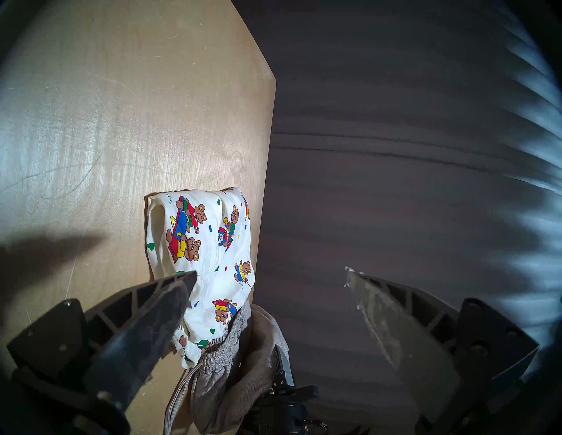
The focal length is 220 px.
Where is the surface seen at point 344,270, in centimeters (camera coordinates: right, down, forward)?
(33.3, 26.7, 103.2)

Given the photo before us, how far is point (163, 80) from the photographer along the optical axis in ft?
0.720

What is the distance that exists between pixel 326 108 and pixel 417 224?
70.1 cm

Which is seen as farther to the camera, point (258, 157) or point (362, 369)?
point (362, 369)

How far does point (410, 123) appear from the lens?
0.909 metres

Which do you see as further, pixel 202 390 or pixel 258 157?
pixel 258 157

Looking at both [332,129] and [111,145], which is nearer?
[111,145]

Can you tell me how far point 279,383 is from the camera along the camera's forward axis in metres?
0.341

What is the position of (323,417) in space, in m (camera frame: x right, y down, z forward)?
(0.292, 1.270, 1.134)

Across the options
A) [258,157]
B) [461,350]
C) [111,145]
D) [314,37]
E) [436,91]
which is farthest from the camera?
[314,37]

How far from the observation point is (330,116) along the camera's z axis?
3.271ft

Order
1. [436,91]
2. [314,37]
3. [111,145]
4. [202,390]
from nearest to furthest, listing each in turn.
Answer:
[111,145] → [202,390] → [436,91] → [314,37]

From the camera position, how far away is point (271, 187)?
3.639 ft

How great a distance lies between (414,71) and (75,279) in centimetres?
132.2

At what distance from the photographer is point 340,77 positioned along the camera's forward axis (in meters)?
0.962

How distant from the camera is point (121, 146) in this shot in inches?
7.39

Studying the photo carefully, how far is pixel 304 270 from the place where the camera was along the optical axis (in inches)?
42.69

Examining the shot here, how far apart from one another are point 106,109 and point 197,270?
0.190 metres

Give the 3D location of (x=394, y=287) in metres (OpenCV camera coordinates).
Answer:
(0.048, 0.029, 0.083)

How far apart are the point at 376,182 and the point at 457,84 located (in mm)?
636

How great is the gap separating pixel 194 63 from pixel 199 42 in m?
0.034

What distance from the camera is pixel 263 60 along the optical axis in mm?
464

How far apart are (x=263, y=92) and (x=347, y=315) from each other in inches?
41.04
